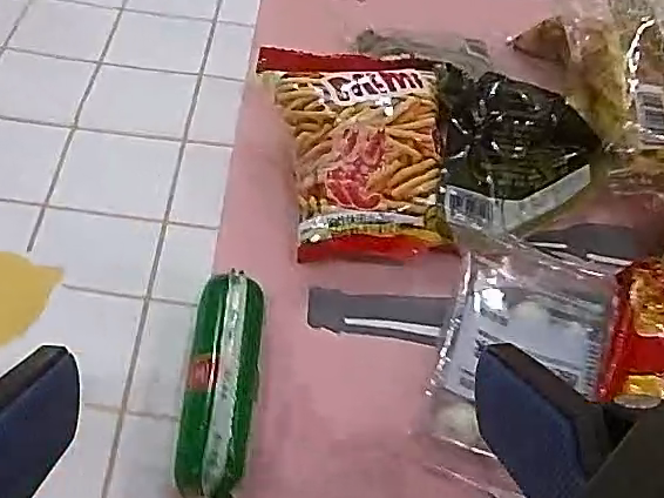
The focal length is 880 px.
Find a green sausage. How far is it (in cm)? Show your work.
Location: (218, 391)
Edges: (184, 387), (257, 399)
Size in pixels = √((257 - 184)² + (399 - 387)²) = 74 px
True size ≈ 2.2 cm
Distance = focal length × true size / size in pixels = 880 × 2.2 / 74 = 26.2 cm
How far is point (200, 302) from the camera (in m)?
0.290
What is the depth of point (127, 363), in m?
0.286
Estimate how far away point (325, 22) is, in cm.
45.1
